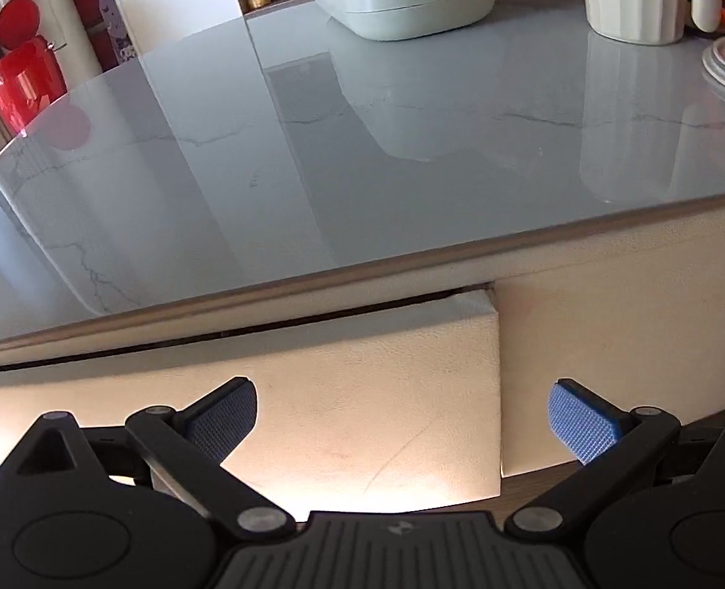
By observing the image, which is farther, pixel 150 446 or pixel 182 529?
pixel 150 446

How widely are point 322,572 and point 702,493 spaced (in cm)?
5.6

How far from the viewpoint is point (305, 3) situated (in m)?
0.501

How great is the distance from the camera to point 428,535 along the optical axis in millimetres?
55

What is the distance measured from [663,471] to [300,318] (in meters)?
0.140

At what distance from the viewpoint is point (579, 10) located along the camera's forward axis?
29.0 cm

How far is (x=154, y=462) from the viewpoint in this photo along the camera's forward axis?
0.073 metres

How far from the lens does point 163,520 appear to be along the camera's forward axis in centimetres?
5.5

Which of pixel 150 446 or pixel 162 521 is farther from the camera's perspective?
pixel 150 446

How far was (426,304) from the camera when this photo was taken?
172 millimetres

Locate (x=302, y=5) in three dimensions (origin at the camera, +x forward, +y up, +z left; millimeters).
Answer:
(500, 357, 82)

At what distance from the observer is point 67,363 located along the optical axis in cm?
20.9

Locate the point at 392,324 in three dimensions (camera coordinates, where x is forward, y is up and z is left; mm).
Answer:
(171, -11, -11)

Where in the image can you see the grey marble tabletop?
[395, 148]

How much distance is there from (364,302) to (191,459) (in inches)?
4.34

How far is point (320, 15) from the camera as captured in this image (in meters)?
0.438

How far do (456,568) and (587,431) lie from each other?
0.211 ft

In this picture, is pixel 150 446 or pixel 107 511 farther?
pixel 150 446
